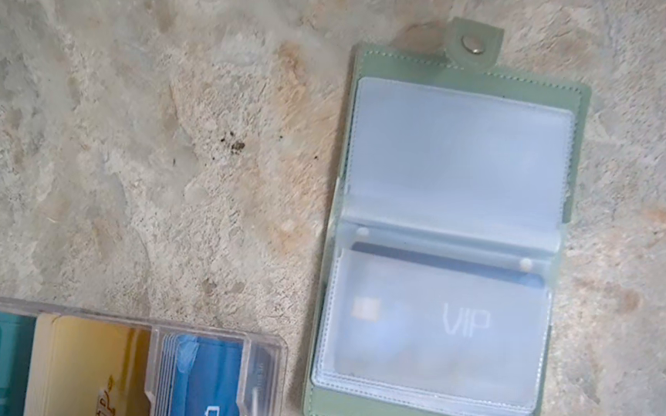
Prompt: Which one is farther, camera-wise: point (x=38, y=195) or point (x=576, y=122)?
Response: point (x=576, y=122)

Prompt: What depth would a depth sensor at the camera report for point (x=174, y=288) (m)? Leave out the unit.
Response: 0.222

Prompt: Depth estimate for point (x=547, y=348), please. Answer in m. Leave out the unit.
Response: 0.237

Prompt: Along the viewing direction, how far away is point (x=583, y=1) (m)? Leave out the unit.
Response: 0.286

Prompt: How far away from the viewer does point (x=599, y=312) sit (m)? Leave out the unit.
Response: 0.252

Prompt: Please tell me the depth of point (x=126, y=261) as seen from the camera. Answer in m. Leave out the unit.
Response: 0.221

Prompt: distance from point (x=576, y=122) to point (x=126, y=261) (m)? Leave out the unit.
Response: 0.209

